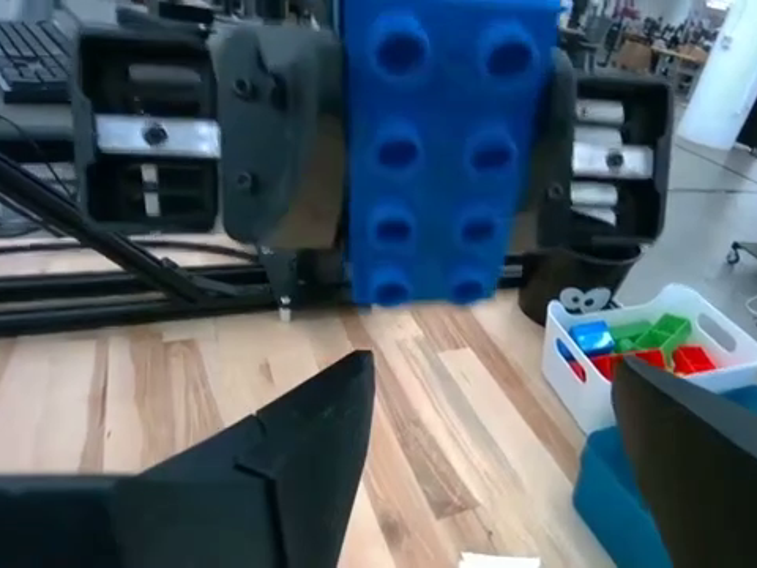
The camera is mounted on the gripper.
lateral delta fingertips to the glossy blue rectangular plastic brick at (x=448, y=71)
Left by 1 cm.
